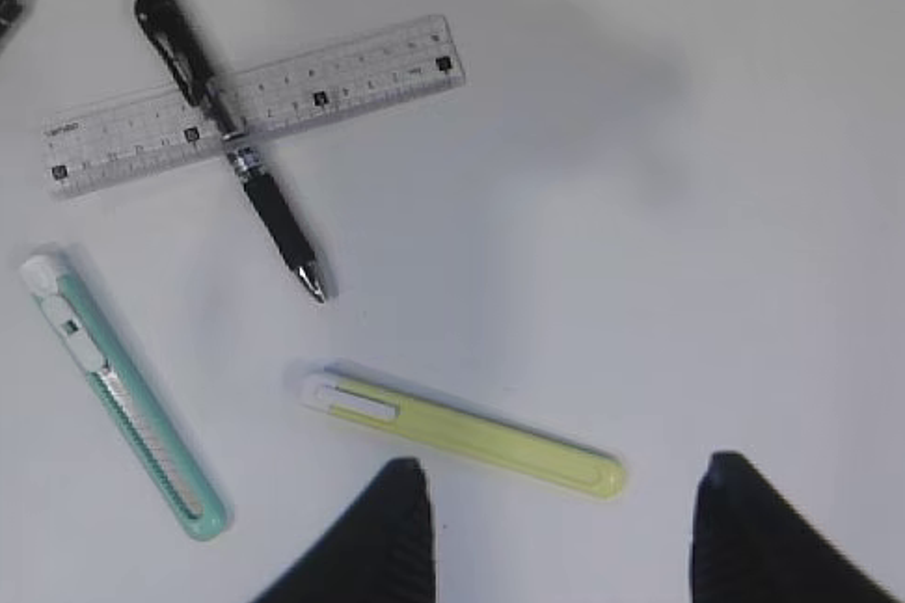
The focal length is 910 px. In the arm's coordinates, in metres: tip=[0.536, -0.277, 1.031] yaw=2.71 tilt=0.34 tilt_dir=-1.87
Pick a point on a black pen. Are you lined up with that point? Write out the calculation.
Black pen: pixel (159, 13)
Going straight down, the gripper lands at: (575, 298)
Gap right in the image ~ -0.159 m
Gap up in the image ~ 0.111 m
Image right, in the arm's axes = (cos(yaw), sin(yaw)) = (cos(2.71), sin(2.71)) = (-0.908, 0.418)
Image up, in the arm's axes = (-sin(yaw), cos(yaw)) = (-0.418, -0.908)
Move = gap right * image right + gap up * image up = -0.159 * (-0.908, 0.418) + 0.111 * (-0.418, -0.908) = (0.098, -0.167) m
Target = tip + move = (0.536, -0.277) + (0.098, -0.167) = (0.634, -0.444) m
Distance to move = sqrt(0.098**2 + (-0.167)**2) = 0.194 m
Lined up (within 0.02 m)? 0.194 >= 0.02, so no
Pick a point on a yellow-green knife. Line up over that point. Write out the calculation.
Yellow-green knife: pixel (432, 423)
Going straight down, the gripper lands at: (575, 298)
Gap right in the image ~ -0.055 m
Gap up in the image ~ -0.046 m
Image right, in the arm's axes = (cos(yaw), sin(yaw)) = (cos(2.71), sin(2.71)) = (-0.908, 0.418)
Image up, in the arm's axes = (-sin(yaw), cos(yaw)) = (-0.418, -0.908)
Move = gap right * image right + gap up * image up = -0.055 * (-0.908, 0.418) + (-0.046) * (-0.418, -0.908) = (0.069, 0.019) m
Target = tip + move = (0.536, -0.277) + (0.069, 0.019) = (0.605, -0.258) m
Distance to move = sqrt(0.069**2 + 0.019**2) = 0.072 m
Lined up already (within 0.02 m)? 0.072 >= 0.02, so no
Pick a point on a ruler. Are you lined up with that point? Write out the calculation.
Ruler: pixel (105, 144)
Going straight down, the gripper lands at: (575, 298)
Gap right in the image ~ -0.177 m
Gap up in the image ~ 0.061 m
Image right, in the arm's axes = (cos(yaw), sin(yaw)) = (cos(2.71), sin(2.71)) = (-0.908, 0.418)
Image up, in the arm's axes = (-sin(yaw), cos(yaw)) = (-0.418, -0.908)
Move = gap right * image right + gap up * image up = -0.177 * (-0.908, 0.418) + 0.061 * (-0.418, -0.908) = (0.135, -0.129) m
Target = tip + move = (0.536, -0.277) + (0.135, -0.129) = (0.671, -0.406) m
Distance to move = sqrt(0.135**2 + (-0.129)**2) = 0.187 m
Lined up (within 0.02 m)? 0.187 >= 0.02, so no
